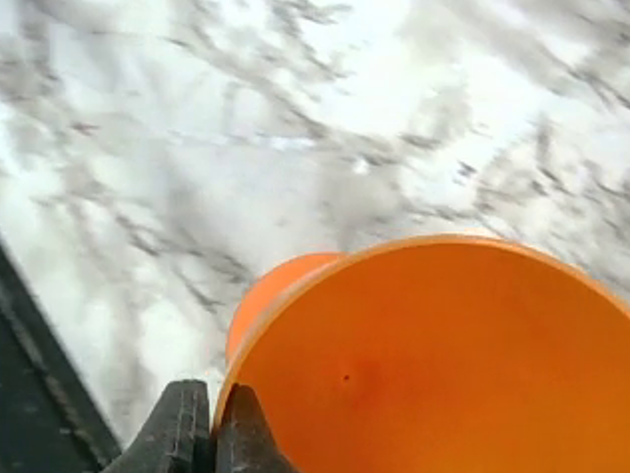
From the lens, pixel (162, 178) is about 0.393 m away.
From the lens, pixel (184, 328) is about 0.376 m away.
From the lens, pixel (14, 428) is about 0.398 m away.
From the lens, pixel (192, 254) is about 0.381 m away.
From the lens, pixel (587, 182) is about 0.332 m away.
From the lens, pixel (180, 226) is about 0.385 m away.
